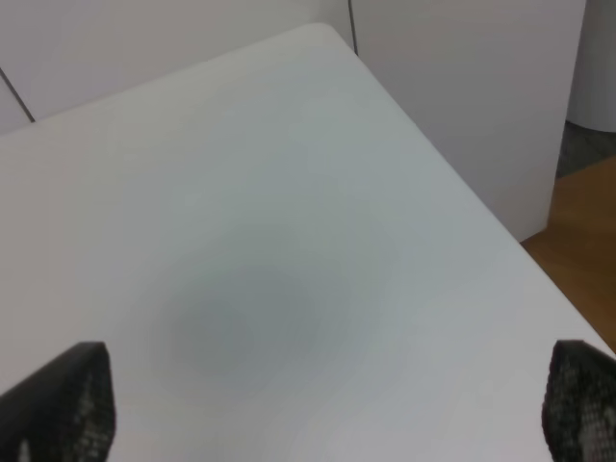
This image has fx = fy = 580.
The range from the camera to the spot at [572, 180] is 140.9 cm.
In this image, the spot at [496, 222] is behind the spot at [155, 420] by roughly 5.9 cm.
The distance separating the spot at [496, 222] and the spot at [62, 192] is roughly 39.2 cm.
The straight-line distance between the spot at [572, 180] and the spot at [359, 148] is 106.8 cm.
